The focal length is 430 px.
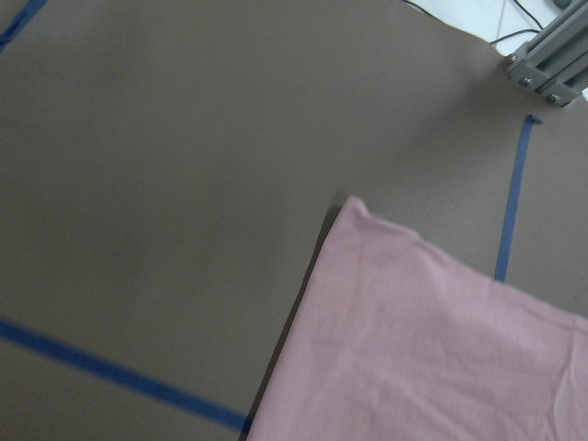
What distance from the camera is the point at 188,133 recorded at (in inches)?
11.85

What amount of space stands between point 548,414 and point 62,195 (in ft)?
1.198

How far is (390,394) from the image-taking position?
0.279 m

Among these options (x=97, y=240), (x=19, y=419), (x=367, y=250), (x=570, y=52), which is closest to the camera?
(x=19, y=419)

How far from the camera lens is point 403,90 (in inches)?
14.54

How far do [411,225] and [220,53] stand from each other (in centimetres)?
19.8

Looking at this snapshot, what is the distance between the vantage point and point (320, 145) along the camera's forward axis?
32.7 cm

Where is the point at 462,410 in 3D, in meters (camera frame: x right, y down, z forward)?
(0.114, 0.127, 0.290)

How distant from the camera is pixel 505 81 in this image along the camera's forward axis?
0.408 meters

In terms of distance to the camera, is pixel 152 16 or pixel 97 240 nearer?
pixel 97 240

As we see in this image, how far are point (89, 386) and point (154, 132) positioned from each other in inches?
6.46

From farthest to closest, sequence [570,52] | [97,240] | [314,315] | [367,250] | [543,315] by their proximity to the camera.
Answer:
1. [570,52]
2. [543,315]
3. [367,250]
4. [314,315]
5. [97,240]

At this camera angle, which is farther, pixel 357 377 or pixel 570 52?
pixel 570 52

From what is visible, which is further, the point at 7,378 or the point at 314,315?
the point at 314,315

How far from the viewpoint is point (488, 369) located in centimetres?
30.5

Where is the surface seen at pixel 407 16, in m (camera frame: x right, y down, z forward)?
(0.106, -0.194, 0.401)

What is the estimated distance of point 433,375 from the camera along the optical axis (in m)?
0.292

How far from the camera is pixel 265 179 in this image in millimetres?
306

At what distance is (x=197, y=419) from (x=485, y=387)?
7.78 inches

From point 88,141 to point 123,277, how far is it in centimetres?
9.4

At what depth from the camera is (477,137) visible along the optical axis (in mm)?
375

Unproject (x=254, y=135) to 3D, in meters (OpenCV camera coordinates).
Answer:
(-0.030, -0.065, 0.315)

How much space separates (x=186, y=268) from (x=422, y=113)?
9.29 inches
